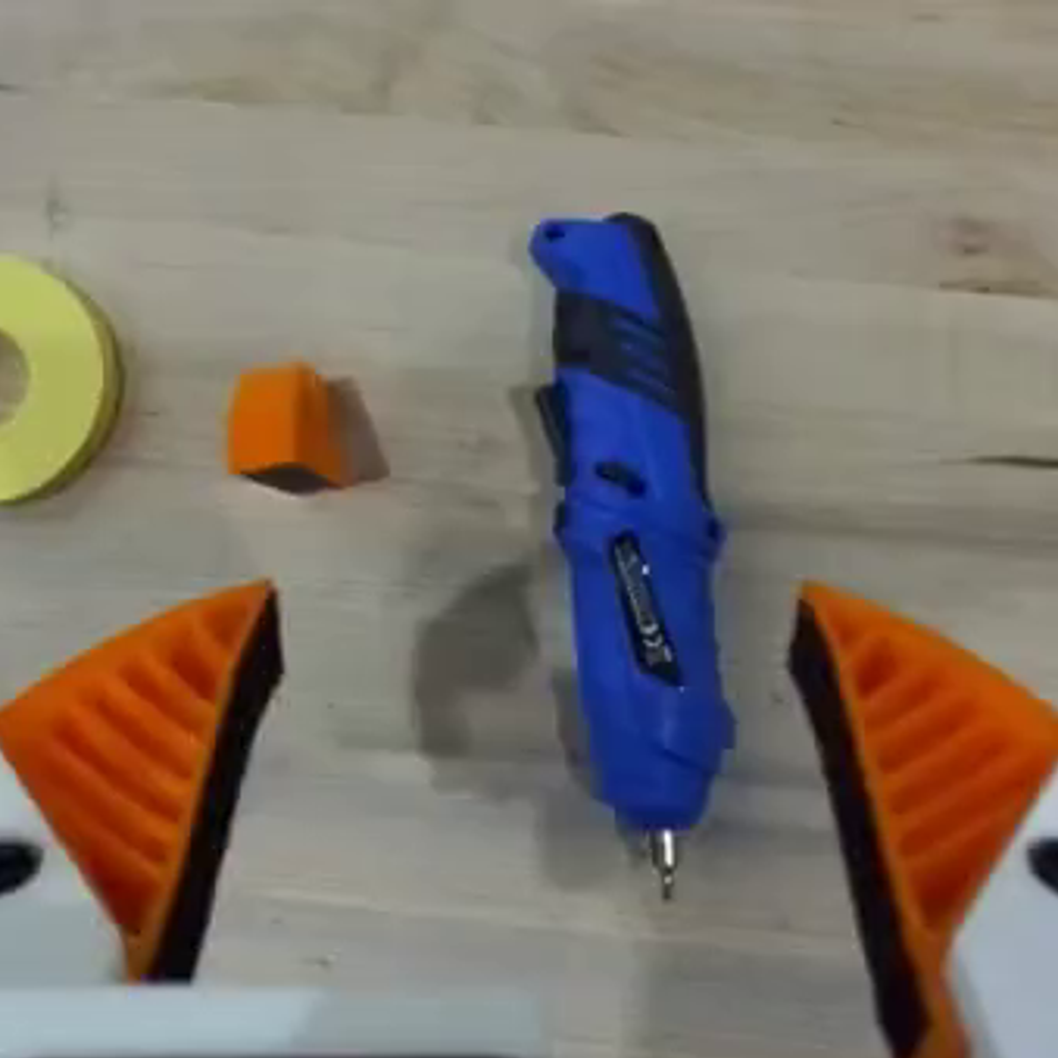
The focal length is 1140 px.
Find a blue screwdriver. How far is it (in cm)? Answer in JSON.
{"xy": [638, 532], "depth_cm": 37.1}
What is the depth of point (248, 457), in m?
0.328
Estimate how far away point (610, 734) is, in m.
0.372
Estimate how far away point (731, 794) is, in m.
0.407
